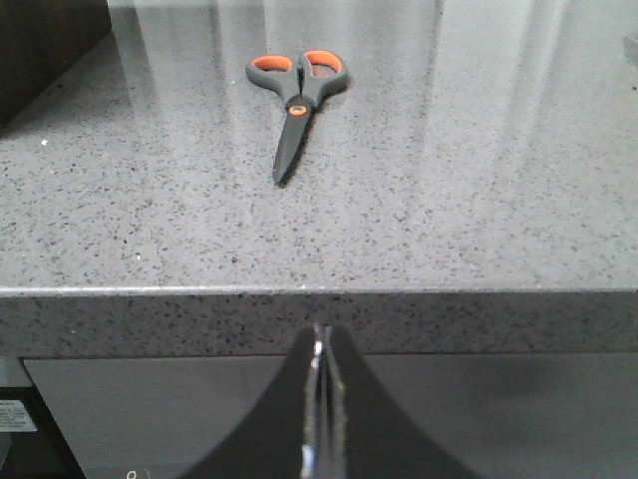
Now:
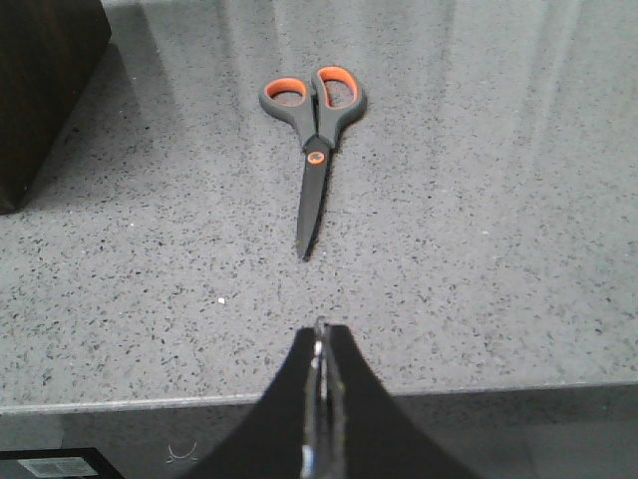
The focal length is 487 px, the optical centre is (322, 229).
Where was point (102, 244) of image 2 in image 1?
[72, 167]
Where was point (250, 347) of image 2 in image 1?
[218, 249]
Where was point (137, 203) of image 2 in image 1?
[113, 139]
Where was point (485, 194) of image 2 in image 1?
[463, 147]
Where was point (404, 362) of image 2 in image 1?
[376, 265]
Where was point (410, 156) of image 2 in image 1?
[390, 118]
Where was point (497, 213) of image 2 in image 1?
[474, 160]
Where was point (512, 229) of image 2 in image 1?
[489, 172]
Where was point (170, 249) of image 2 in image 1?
[143, 174]
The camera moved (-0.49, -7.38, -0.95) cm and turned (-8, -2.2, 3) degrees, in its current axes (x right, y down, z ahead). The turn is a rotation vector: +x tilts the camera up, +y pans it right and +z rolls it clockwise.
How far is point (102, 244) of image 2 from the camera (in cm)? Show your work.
Same point in image 1: (72, 167)
Lens distortion: small
Corrected for the turn = (72, 167) rotated by (8, 2.2, -3) degrees = (84, 111)
Disparity in y = 111 − 244 = -133 px
Pixels from centre = 111 − 229 = -118 px
Depth = (focal length × move down − pixels from centre × move ahead) ÷ disparity = (487 × (-7.38) − (-118) × (-0.95)) ÷ (-133) = (-3594.06 − 112.1) ÷ (-133) = -3706.16 ÷ (-133) = 27.9 cm
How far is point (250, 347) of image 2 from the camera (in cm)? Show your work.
Same point in image 1: (218, 249)
Lens distortion: small
Corrected for the turn = (218, 249) rotated by (8, 2.2, -3) degrees = (237, 186)
Disparity in y = 186 − 347 = -161 px
Pixels from centre = 186 − 229 = -43 px
Depth = (focal length × move down − pixels from centre × move ahead) ÷ disparity = (487 × (-7.38) − (-43) × (-0.95)) ÷ (-161) = (-3594.06 − 40.85) ÷ (-161) = -3634.91 ÷ (-161) = 22.6 cm
